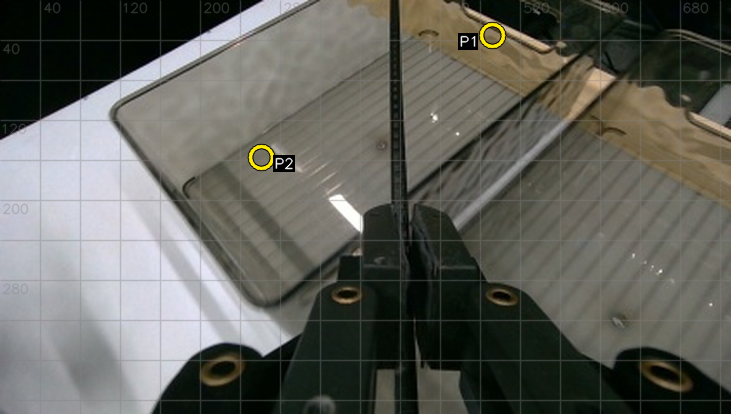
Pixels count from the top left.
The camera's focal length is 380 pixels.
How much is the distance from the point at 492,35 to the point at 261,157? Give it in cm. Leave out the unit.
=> 20.5
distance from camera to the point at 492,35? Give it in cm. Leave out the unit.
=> 29.6
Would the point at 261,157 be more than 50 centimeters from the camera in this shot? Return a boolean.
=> false
